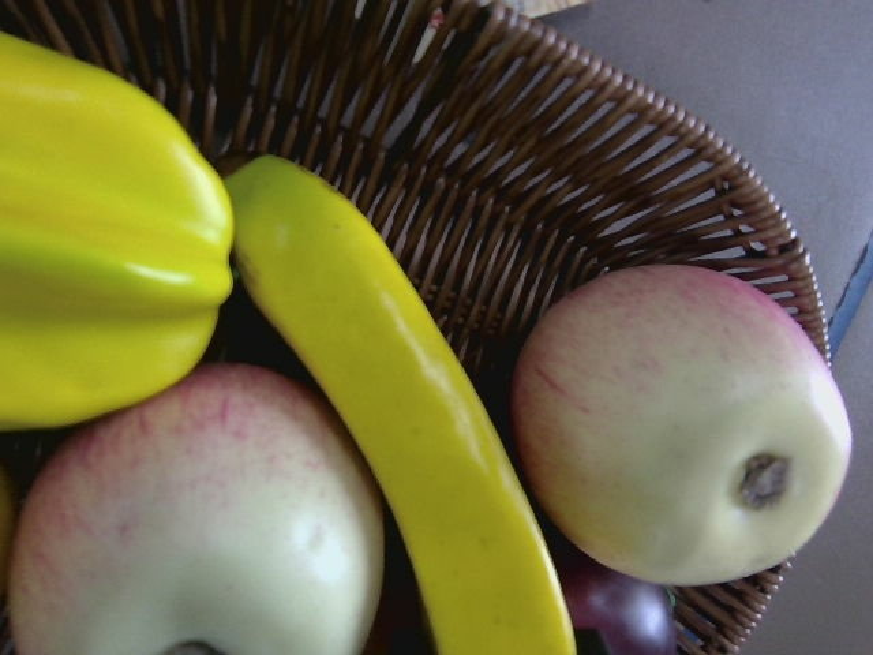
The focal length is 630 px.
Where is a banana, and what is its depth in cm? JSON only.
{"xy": [319, 272], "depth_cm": 11.4}
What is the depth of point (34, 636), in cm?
10.7
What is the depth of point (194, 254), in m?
0.108
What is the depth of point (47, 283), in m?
0.097
